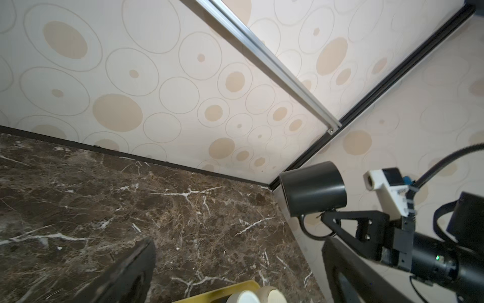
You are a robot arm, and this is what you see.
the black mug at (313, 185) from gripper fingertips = 22.7 centimeters
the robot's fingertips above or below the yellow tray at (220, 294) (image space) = above
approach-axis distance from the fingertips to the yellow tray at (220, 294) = 15.4 centimeters
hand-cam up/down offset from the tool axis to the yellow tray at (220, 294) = down: 36.6 centimeters
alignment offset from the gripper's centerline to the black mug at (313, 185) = right: 12.6 centimeters and down: 8.7 centimeters
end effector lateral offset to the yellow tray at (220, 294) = left: 4.2 centimeters
